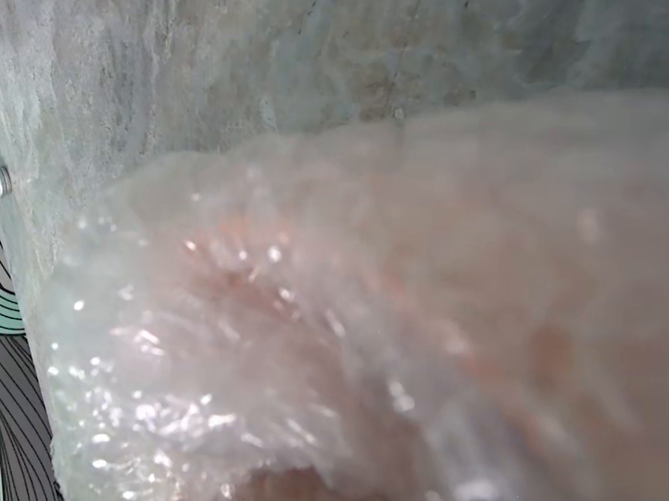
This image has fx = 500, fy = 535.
* **larger camera distance pixel x=29, y=101 or pixel x=153, y=88:** Pixel x=29, y=101
* **pixel x=589, y=54 distance from lens:** 13 cm
* **camera depth of pixel x=355, y=44:** 16 cm
* **pixel x=424, y=1 z-depth:** 15 cm
* **pixel x=61, y=223 camera range:** 35 cm
